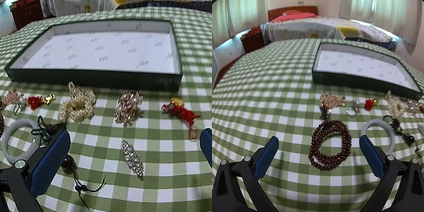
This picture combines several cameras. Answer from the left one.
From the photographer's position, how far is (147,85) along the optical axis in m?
0.209

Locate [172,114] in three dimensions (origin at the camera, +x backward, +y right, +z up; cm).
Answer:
(-18.6, 8.4, -1.2)

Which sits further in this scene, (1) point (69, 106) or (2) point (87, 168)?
(1) point (69, 106)

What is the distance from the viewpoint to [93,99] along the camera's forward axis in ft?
0.715

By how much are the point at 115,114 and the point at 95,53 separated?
0.160m

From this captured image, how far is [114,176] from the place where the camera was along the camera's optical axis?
15.0 cm

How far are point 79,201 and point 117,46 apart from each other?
0.937ft

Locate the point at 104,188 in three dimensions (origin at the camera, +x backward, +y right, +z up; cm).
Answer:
(-14.3, -0.5, -8.3)

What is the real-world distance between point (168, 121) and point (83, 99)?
11.4 centimetres

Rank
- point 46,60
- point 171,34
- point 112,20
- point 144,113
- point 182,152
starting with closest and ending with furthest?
point 182,152 < point 144,113 < point 171,34 < point 46,60 < point 112,20

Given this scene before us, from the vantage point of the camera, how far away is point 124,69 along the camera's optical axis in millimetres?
258

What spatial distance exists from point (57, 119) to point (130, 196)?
0.445ft

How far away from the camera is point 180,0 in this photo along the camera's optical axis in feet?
2.280

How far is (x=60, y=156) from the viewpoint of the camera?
100mm

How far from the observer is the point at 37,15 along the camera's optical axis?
1817 mm

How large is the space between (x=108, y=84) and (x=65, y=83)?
75mm

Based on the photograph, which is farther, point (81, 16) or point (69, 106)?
point (81, 16)

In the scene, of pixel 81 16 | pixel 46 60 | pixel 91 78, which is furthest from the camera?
pixel 81 16

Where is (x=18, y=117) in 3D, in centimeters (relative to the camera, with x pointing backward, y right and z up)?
(-22.6, -14.4, -2.3)

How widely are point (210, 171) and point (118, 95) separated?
0.155 metres

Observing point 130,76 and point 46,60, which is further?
point 46,60

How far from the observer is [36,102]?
23.1 centimetres

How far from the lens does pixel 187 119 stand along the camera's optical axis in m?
0.166
